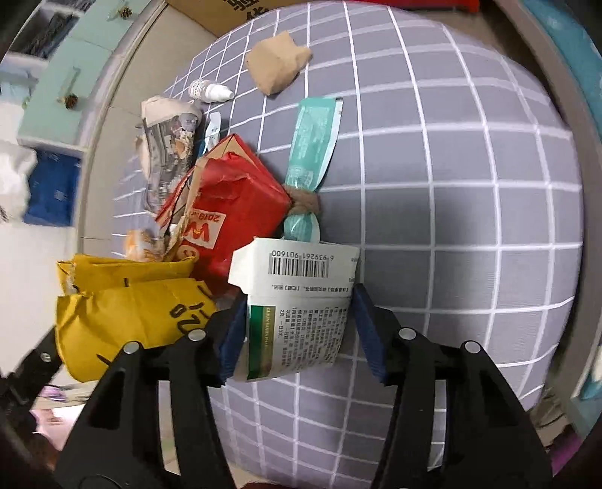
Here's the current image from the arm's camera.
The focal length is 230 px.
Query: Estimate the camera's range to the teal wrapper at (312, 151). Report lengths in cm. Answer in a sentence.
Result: The depth of the teal wrapper at (312, 151) is 13.0 cm.
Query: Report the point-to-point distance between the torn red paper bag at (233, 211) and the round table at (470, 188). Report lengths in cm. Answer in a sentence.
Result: The actual distance between the torn red paper bag at (233, 211) and the round table at (470, 188) is close to 12.2 cm.
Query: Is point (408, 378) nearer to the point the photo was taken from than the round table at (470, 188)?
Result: Yes
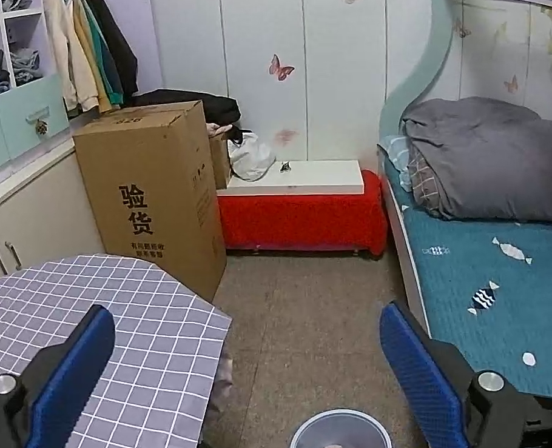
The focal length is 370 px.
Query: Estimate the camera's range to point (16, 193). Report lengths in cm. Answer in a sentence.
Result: The depth of point (16, 193) is 99.4 cm.
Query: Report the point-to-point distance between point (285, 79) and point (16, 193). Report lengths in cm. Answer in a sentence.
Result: The actual distance between point (285, 79) and point (16, 193) is close to 132.5 cm.
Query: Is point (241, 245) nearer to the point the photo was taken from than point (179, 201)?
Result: No
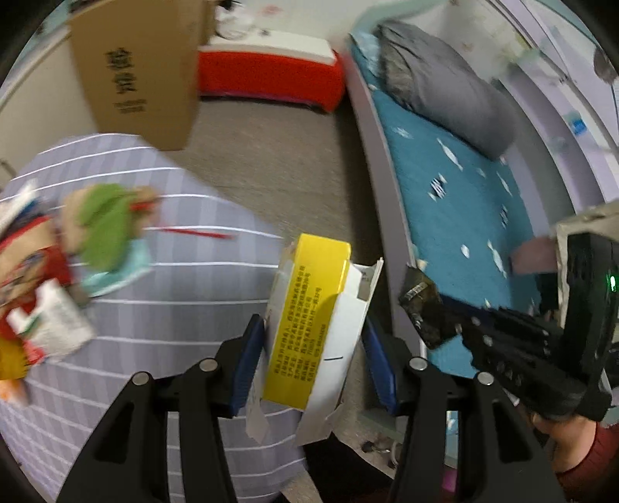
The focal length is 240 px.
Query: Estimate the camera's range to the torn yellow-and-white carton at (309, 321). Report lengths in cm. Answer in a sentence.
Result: The depth of the torn yellow-and-white carton at (309, 321) is 9.8 cm.
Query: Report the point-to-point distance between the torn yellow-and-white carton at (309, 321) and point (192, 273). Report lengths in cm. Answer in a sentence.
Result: The actual distance between the torn yellow-and-white carton at (309, 321) and point (192, 273) is close to 13.0 cm.
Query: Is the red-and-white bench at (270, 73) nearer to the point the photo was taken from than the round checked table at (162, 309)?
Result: No
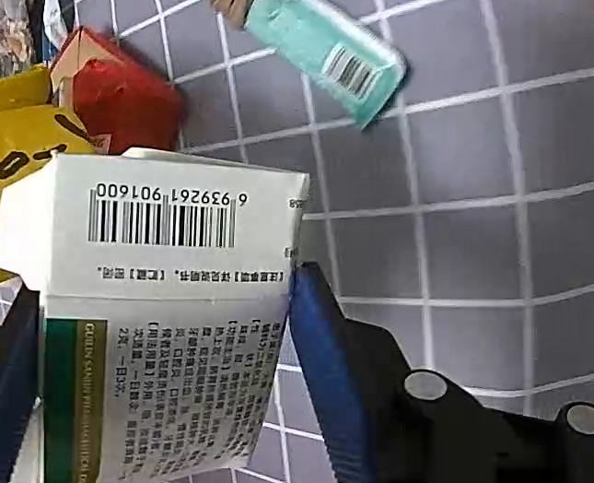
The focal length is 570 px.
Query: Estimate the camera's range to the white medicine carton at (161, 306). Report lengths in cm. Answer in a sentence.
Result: The depth of the white medicine carton at (161, 306) is 10.6 cm.
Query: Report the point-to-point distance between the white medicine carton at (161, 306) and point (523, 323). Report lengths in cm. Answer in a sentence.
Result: The actual distance between the white medicine carton at (161, 306) and point (523, 323) is close to 12.6 cm.
